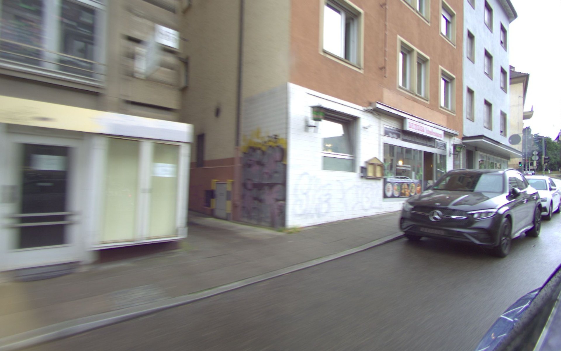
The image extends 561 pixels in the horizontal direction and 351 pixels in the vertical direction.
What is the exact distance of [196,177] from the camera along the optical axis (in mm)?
10996

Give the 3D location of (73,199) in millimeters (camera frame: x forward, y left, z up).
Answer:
(4430, 3102, -393)

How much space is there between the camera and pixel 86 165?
4.57m

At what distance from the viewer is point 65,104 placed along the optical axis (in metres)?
4.26

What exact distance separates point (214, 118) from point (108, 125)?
238 inches

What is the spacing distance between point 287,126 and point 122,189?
3997 mm

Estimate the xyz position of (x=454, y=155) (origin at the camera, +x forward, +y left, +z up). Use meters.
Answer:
(14.19, -8.69, 0.77)

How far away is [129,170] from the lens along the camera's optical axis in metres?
4.73

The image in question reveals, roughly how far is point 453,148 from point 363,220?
8735 millimetres

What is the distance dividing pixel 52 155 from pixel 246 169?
15.9 feet

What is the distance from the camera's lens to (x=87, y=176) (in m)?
4.48

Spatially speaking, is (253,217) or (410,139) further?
(410,139)

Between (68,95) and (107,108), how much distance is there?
524 mm

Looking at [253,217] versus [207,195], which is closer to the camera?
[253,217]

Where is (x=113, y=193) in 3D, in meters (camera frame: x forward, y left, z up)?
(4.61, 2.60, -0.32)

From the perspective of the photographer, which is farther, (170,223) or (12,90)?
(170,223)

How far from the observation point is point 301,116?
7460mm

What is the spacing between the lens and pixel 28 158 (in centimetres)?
766

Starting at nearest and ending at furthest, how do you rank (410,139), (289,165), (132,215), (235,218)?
(132,215)
(289,165)
(235,218)
(410,139)

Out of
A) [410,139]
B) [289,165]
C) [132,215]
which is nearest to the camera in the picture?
[132,215]

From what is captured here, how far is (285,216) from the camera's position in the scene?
710 cm

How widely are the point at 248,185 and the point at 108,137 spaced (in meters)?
4.45

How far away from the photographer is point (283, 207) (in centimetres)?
716
